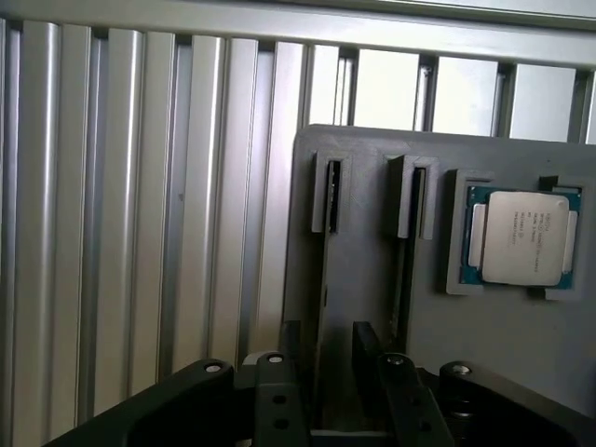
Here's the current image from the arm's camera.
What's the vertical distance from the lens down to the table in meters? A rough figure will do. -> Approx. 0.18 m.
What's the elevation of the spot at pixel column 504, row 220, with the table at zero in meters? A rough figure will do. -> Approx. 0.02 m.
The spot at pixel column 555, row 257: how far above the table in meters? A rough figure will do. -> Approx. 0.02 m.
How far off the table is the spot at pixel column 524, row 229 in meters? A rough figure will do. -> Approx. 0.02 m.
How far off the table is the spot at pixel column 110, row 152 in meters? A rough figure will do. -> Approx. 0.00 m.
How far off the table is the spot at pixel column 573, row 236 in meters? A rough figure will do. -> Approx. 0.02 m.
